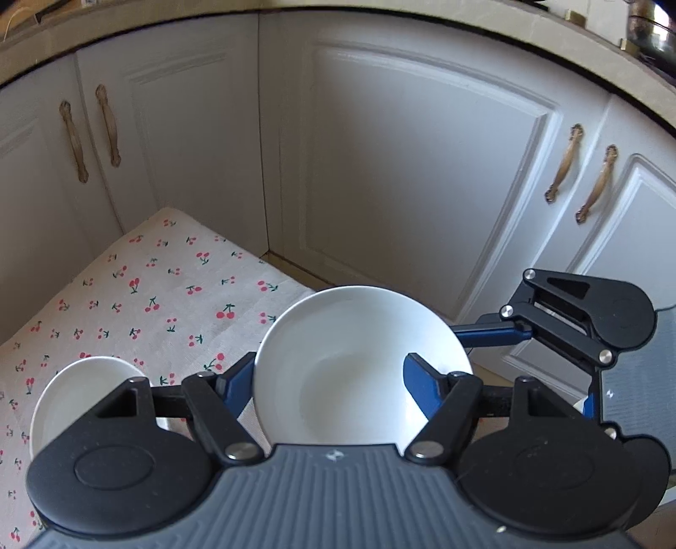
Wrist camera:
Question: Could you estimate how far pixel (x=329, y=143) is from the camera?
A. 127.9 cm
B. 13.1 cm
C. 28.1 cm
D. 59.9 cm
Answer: D. 59.9 cm

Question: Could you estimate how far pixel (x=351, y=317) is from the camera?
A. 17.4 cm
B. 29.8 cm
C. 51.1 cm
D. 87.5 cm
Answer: A. 17.4 cm

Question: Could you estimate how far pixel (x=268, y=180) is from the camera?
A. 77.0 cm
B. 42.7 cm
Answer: A. 77.0 cm

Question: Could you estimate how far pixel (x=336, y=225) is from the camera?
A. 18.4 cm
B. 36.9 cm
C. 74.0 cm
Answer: C. 74.0 cm

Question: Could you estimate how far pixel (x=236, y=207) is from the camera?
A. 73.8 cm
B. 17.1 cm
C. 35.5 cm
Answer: A. 73.8 cm

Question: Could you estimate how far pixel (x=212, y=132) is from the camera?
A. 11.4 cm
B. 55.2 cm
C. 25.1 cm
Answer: B. 55.2 cm

